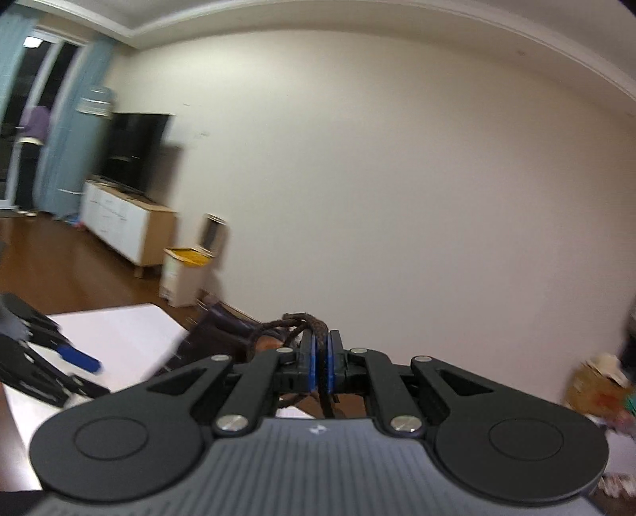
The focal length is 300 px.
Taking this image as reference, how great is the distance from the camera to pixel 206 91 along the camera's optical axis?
2216mm

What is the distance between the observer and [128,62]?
269.2cm

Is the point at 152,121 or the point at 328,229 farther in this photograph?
the point at 152,121

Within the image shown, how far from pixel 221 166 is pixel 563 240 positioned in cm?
255.7

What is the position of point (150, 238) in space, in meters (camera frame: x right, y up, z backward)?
(-1.524, 0.305, -2.288)

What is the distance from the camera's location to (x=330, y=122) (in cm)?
183.1

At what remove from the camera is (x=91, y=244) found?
7.811 ft

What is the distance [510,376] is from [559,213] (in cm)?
106.4

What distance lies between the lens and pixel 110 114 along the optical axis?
2.574 m

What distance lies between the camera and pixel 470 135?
149.1cm

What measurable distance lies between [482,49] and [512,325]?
6.004ft

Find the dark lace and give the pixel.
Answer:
(306,322)

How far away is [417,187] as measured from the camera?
1.664 m

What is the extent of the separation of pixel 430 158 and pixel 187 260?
1832 millimetres

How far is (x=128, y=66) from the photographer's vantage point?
106.87 inches

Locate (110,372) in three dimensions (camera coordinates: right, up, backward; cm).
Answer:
(-31.8, -15.0, -34.0)

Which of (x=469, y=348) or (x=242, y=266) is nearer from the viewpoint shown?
(x=469, y=348)

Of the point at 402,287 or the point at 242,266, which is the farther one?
the point at 242,266
